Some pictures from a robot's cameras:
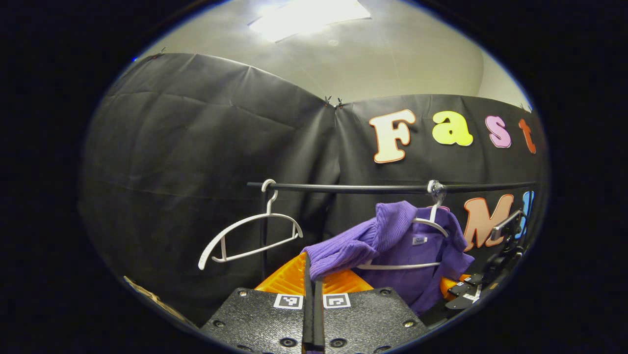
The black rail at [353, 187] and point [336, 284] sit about 21.0cm from each other.
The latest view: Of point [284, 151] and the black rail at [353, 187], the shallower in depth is the black rail at [353, 187].
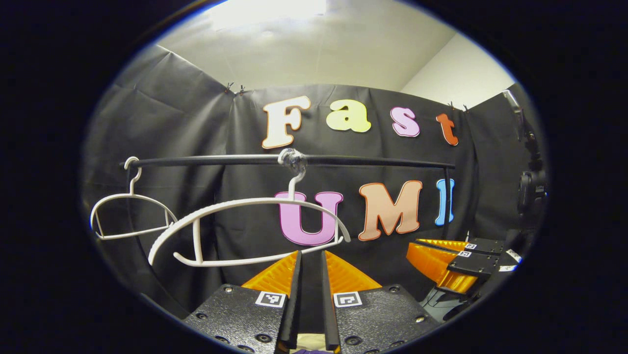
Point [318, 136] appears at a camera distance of 70.8cm.
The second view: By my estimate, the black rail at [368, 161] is 26.7cm from the camera.
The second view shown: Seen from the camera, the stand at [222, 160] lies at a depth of 20.7cm.
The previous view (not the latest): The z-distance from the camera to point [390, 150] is 71.4cm.
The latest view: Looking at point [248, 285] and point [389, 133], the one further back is point [389, 133].
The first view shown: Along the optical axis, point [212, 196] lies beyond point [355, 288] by 33.7cm.
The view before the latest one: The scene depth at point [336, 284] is 8.0cm.
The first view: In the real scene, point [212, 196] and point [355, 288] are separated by 47.6cm, point to point.
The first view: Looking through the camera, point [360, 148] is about 85.2cm away.
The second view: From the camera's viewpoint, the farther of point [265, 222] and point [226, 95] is point [226, 95].
